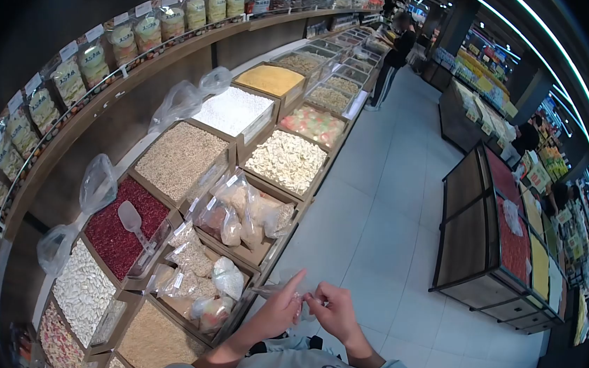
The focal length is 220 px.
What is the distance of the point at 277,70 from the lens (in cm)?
116.1

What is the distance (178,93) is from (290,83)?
594 mm

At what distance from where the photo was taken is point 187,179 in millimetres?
695

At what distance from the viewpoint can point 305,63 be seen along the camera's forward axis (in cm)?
138.6

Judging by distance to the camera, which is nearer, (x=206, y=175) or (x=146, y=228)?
(x=146, y=228)

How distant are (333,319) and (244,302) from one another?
21.83 inches

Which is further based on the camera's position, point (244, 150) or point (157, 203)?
point (244, 150)

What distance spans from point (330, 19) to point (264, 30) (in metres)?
1.319

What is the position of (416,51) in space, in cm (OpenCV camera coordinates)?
(420.3, -471.9, 553.8)

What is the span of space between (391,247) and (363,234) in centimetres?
34.6

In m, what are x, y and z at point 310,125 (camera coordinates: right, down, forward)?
(0.095, -0.344, 1.220)

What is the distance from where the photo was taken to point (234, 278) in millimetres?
694

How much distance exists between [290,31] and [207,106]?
1.309m

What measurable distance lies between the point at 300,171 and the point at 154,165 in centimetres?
63.0

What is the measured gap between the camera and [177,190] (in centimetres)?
66.7

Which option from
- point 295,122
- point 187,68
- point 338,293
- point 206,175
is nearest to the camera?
point 338,293

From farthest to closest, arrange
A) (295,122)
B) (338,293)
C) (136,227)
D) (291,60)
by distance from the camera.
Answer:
(291,60)
(295,122)
(136,227)
(338,293)

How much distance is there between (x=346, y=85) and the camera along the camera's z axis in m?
1.658

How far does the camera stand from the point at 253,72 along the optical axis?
111.1 centimetres

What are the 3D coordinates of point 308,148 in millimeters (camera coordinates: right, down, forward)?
(68, -178, 1052)

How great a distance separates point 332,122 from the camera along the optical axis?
50.21 inches

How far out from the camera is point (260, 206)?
85.0cm

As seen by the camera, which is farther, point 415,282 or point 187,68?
point 415,282
